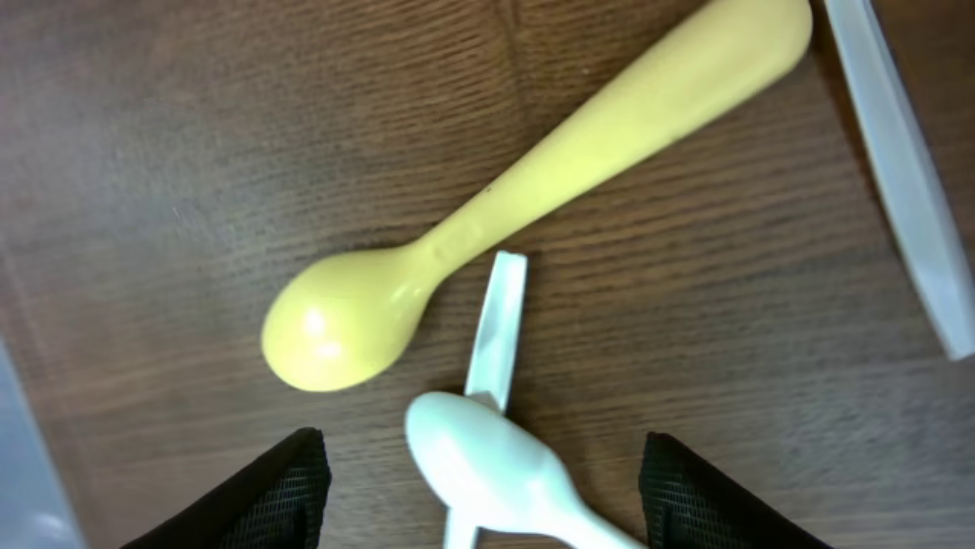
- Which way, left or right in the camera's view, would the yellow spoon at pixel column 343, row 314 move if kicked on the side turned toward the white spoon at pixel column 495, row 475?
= left
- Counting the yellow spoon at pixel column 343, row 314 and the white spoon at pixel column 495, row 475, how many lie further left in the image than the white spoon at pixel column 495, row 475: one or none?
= one
